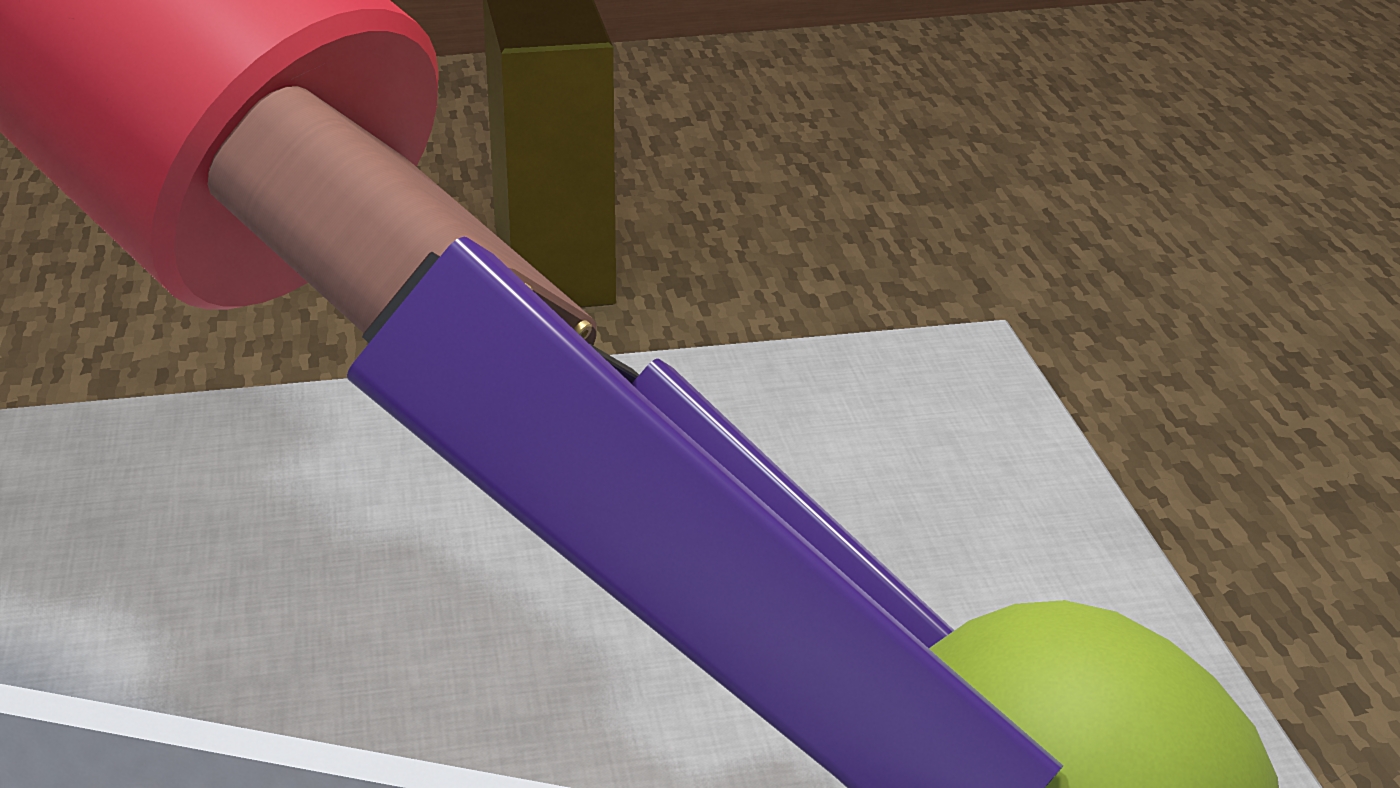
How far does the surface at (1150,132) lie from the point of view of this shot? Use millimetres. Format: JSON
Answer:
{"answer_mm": 2542}
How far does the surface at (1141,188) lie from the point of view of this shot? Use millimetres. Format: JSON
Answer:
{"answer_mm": 2386}
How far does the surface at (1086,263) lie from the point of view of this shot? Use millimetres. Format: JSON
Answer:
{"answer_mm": 2203}
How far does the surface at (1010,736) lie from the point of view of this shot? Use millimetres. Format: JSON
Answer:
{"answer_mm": 256}
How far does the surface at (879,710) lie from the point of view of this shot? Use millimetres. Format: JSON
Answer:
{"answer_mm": 260}
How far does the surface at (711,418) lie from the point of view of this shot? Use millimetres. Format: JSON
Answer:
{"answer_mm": 369}
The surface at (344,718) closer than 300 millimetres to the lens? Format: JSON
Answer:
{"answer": false}
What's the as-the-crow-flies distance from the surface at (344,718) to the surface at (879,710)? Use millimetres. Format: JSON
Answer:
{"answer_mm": 267}
